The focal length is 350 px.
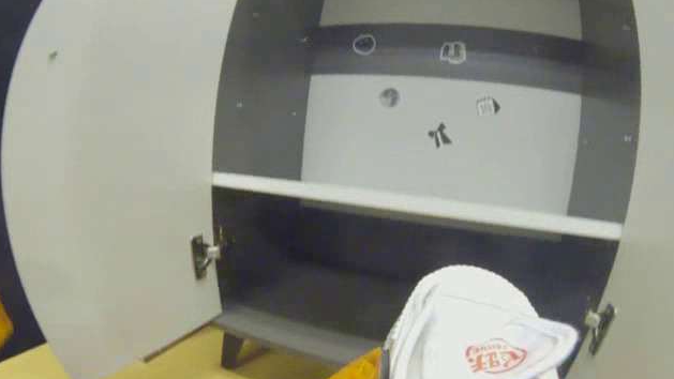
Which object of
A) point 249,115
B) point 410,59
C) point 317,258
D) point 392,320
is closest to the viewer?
point 392,320

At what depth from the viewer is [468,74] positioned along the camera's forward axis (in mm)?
522

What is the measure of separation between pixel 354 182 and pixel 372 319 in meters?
0.293

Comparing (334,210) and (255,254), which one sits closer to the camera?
(255,254)

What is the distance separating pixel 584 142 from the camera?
1.354 ft

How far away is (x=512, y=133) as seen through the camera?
1.649ft

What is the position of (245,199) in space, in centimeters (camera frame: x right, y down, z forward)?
(-13.3, 1.5, 48.8)

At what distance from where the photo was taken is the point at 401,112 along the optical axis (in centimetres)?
57.7

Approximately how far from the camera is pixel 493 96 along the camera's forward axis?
0.510 m

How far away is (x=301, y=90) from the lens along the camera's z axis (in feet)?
1.996

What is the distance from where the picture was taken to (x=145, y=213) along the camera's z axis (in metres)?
0.318

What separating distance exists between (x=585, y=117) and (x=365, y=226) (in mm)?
428

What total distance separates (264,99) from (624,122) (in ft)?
1.581

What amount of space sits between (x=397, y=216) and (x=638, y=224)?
1.320 feet

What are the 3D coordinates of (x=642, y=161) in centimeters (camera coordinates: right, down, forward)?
(25.4, -3.6, 20.4)

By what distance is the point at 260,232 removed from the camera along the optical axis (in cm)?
53.4

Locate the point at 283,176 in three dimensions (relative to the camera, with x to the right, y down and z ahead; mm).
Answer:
(-95, -27, 597)

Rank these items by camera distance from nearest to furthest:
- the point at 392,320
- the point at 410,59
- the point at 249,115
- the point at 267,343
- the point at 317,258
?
the point at 267,343
the point at 392,320
the point at 249,115
the point at 410,59
the point at 317,258

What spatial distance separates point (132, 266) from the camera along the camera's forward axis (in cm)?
30.2

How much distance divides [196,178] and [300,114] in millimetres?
290

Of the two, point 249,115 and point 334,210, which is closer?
point 249,115

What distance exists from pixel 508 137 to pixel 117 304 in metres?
0.600

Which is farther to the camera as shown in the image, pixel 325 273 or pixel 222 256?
pixel 325 273
